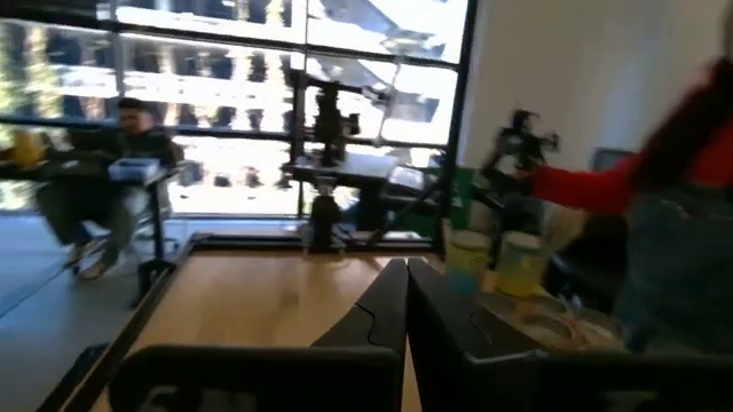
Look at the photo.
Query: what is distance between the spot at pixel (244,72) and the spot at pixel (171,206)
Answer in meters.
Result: 1.412
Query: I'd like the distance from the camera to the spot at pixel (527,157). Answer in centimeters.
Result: 88.3
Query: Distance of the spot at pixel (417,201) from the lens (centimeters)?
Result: 112.9
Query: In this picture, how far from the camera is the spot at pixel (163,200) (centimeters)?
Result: 234.9
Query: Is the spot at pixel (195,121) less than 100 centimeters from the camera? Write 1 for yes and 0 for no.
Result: 0
